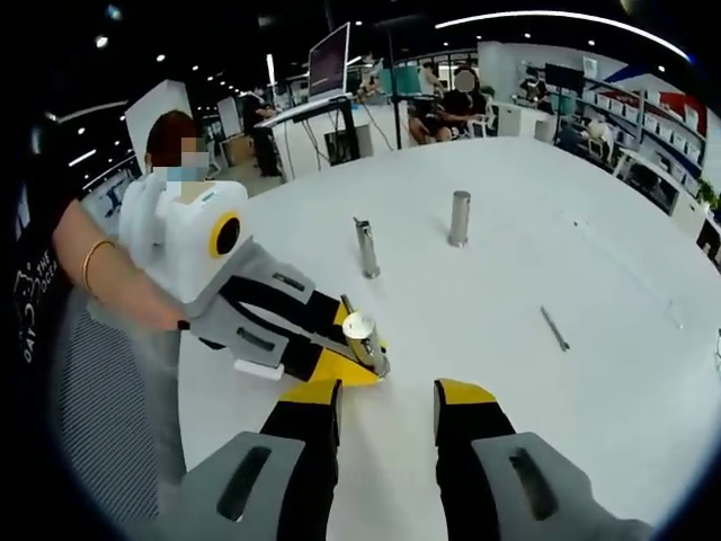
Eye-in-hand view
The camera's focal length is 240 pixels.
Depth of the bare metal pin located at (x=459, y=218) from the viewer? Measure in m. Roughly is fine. 0.25 metres
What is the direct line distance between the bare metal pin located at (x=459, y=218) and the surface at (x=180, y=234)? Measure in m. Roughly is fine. 0.25 metres
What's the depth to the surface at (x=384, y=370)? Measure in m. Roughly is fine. 0.17 metres
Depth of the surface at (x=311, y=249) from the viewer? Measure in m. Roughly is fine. 0.31 metres
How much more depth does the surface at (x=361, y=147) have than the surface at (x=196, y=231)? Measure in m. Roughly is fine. 1.87 metres
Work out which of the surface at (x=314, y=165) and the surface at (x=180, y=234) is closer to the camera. the surface at (x=180, y=234)
